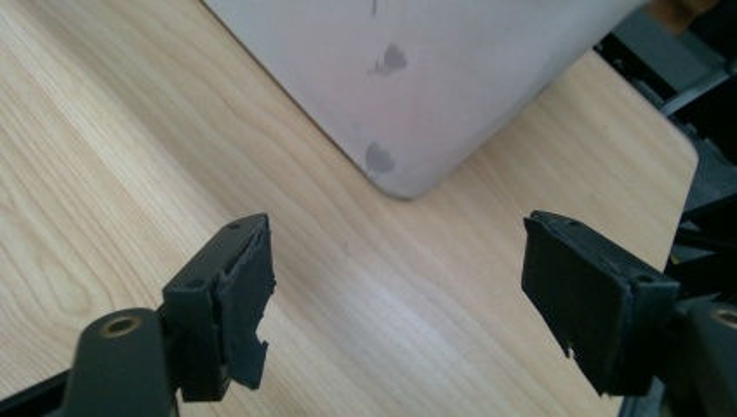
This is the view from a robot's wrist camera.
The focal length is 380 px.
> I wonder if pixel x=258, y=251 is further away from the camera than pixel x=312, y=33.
no
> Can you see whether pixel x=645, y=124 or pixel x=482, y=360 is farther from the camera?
pixel x=645, y=124
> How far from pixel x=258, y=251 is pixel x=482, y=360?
164 mm
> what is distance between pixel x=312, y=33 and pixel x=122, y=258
135 mm
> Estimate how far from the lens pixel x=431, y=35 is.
146 mm
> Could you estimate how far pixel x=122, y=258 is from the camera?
162 mm
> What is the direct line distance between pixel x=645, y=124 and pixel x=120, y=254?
442 mm
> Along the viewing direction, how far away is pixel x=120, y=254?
162 mm
